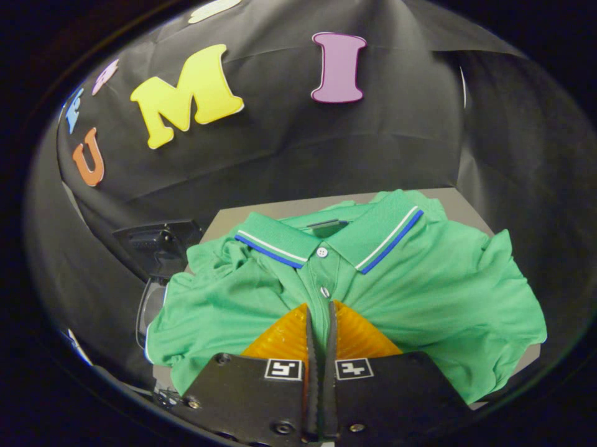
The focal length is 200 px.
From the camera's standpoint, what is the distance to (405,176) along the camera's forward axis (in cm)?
56.8

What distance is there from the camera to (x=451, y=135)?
44.7 cm

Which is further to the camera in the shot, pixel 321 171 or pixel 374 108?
pixel 321 171

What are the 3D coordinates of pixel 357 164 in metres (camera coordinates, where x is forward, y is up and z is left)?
(0.573, 0.209, -0.178)

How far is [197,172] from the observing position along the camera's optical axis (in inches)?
22.77

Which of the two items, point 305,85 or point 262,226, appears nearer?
point 262,226

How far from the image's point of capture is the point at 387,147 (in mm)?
524

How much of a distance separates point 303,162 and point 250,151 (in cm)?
16.4

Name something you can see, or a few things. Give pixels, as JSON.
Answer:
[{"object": "green polo shirt", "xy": [418, 279]}, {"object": "grey tabletop", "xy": [231, 218]}]

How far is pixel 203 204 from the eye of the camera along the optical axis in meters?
0.66

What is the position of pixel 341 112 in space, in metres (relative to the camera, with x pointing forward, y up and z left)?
(0.467, 0.356, -0.107)

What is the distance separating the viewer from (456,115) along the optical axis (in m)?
0.38

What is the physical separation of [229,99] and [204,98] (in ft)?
0.27

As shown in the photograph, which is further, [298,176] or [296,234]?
[298,176]

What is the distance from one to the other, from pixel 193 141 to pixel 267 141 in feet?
0.78

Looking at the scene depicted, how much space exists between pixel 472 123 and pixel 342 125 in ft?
1.33

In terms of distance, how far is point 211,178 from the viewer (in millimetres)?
595

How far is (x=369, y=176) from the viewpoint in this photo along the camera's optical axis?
1.937 ft
